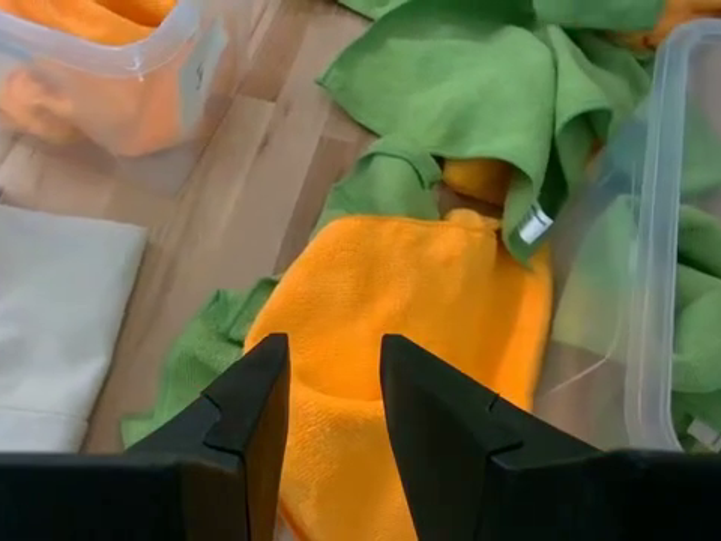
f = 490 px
**Question:** How far do I need to slide sideways to line up with the orange towel near x=415, y=314? A rough figure will do. Reply in plain English.
**Answer:** 6 cm right, approximately.

**Question:** how far forward along the gripper's axis is the orange towel near x=415, y=314 relative to the finger tips
A rough figure will do. Reply in plain English.
**Answer:** 16 cm along the approach axis.

